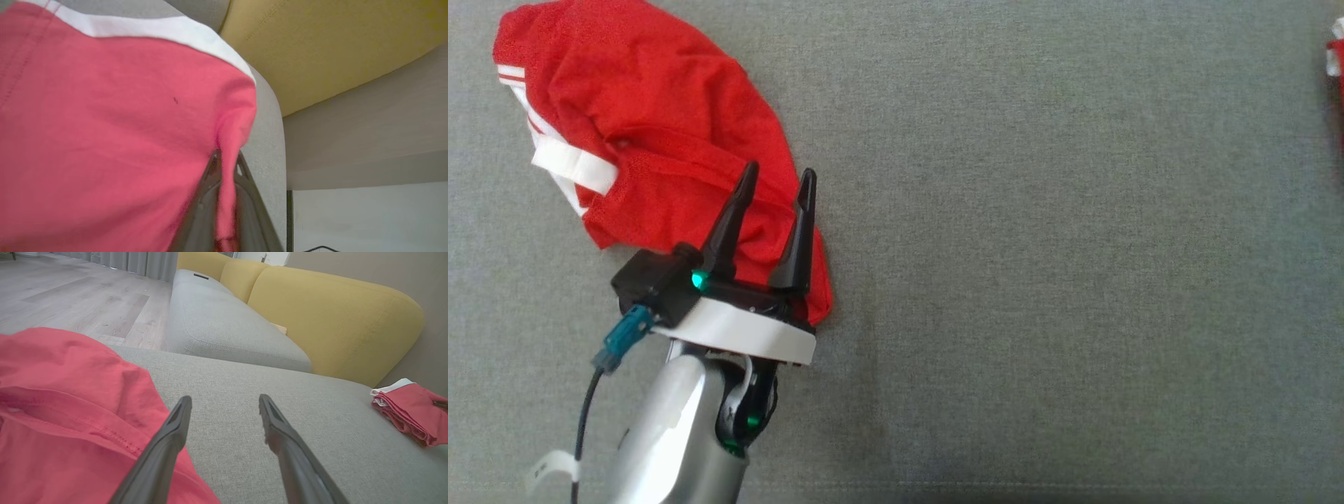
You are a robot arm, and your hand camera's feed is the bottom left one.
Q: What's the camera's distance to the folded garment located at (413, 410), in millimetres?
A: Approx. 331 millimetres.
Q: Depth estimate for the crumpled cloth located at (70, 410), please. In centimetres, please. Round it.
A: Approx. 12 centimetres.
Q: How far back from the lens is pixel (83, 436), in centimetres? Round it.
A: Approx. 11 centimetres.
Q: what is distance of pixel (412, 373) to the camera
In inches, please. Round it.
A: Approx. 26 inches.
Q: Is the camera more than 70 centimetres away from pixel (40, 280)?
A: Yes.
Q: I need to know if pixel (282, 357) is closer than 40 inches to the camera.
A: Yes.
